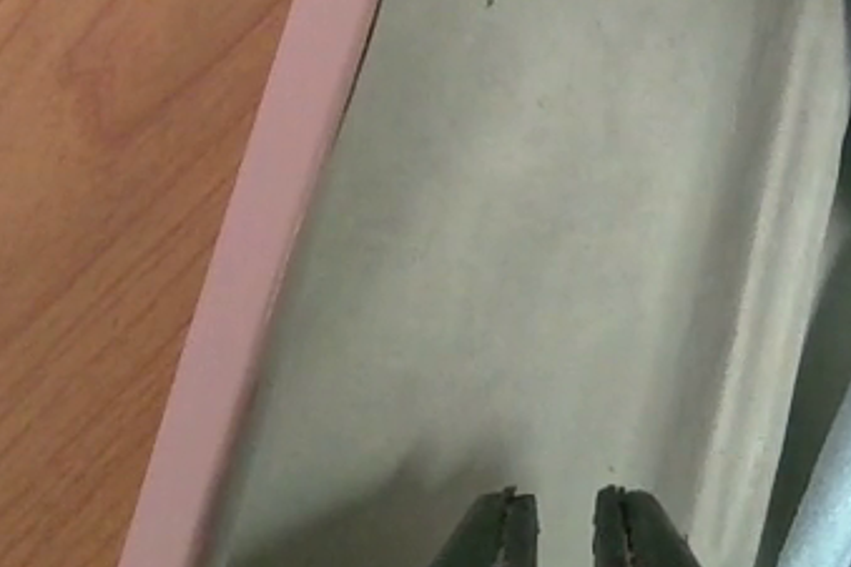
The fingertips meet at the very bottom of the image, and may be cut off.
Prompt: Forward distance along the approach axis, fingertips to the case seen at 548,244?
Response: 5.0cm.

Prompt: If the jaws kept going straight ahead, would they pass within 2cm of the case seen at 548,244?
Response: Yes.

